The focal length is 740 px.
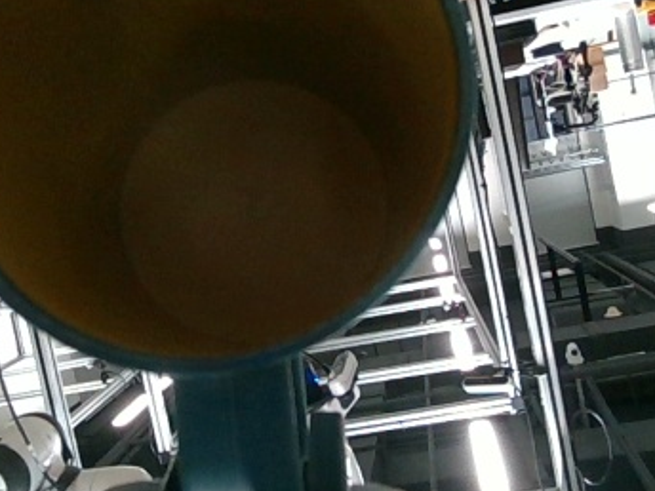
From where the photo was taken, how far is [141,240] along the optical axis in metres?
0.182

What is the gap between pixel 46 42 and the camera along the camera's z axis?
0.130 m

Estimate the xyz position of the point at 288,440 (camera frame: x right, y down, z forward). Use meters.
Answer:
(-0.006, 0.032, 0.122)

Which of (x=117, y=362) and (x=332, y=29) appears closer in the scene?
(x=117, y=362)

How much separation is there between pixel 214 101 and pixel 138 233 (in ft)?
0.126

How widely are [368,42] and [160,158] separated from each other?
0.063 metres

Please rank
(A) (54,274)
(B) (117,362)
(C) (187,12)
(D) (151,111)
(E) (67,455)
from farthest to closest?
(E) (67,455), (D) (151,111), (C) (187,12), (A) (54,274), (B) (117,362)

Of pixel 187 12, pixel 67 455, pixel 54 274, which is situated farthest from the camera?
pixel 67 455

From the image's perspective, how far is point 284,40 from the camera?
16.8cm

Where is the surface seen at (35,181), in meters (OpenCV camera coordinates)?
(-0.055, -0.012, 0.136)

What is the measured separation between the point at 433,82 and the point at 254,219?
0.067 m

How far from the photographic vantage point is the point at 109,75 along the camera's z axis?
0.154 metres

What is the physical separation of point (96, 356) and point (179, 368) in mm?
13

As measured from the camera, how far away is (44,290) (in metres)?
0.118

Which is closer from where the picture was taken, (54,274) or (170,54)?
(54,274)

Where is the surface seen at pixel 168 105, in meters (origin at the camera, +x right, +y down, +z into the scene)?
(-0.040, -0.035, 0.183)

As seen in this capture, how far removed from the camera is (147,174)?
0.184 metres

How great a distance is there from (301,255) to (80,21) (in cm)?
7.7

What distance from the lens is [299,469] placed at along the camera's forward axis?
12.4 centimetres

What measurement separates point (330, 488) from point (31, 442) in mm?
1096

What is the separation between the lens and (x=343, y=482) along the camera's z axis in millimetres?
134

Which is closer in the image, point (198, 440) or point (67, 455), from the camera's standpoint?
point (198, 440)

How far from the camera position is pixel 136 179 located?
0.603 ft
